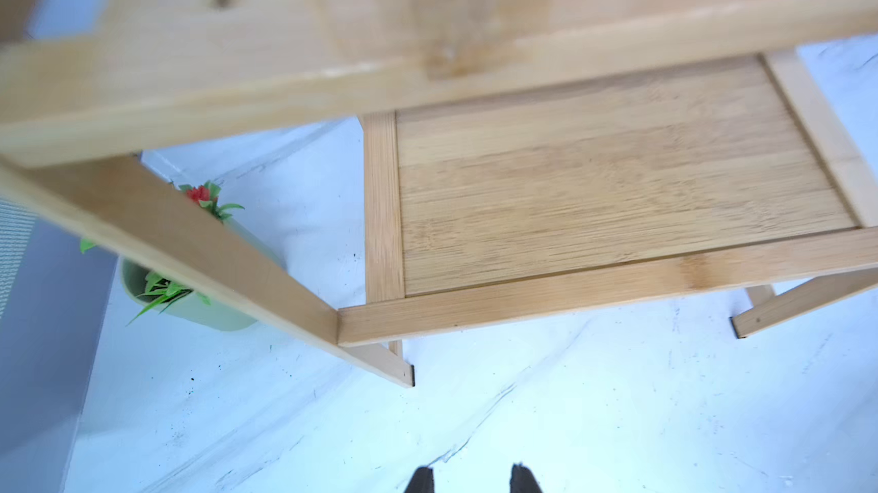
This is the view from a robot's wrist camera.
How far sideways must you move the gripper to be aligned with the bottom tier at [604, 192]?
right 0.08 meters

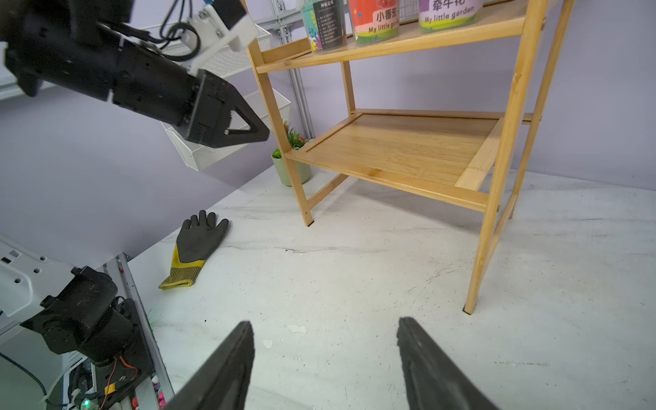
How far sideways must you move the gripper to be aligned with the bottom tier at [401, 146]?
right 0.12 meters

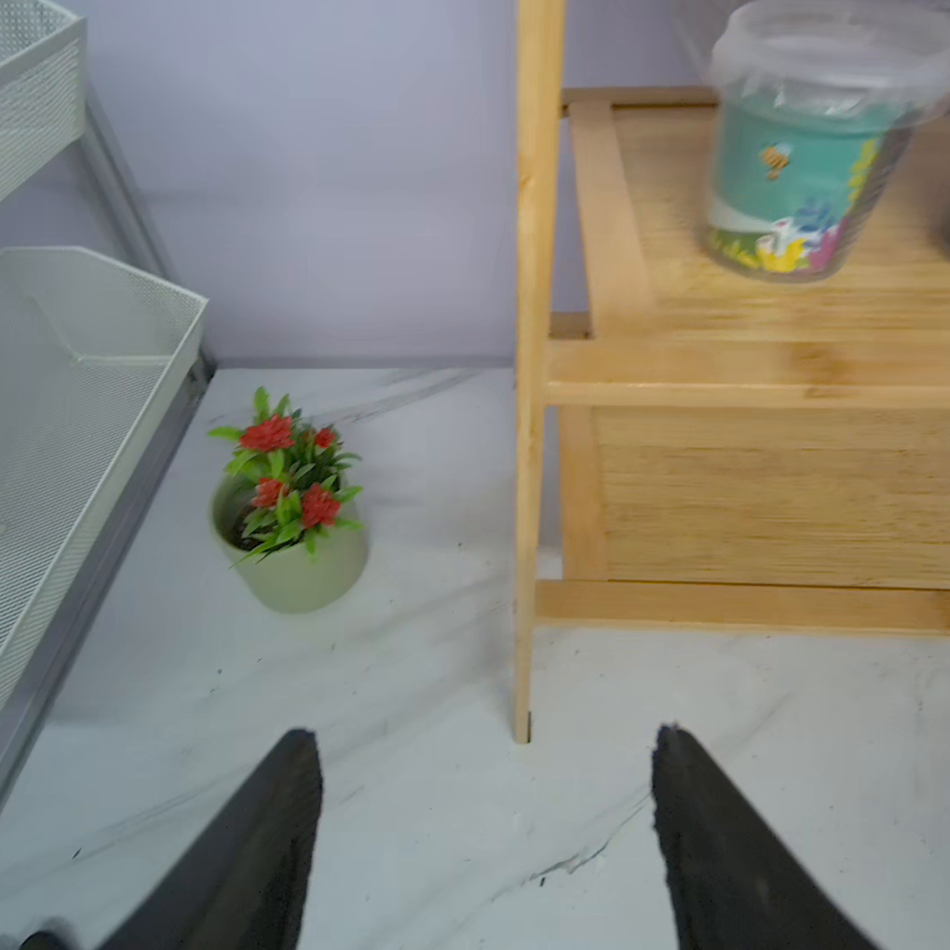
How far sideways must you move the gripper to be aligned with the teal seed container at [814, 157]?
right 0.10 meters

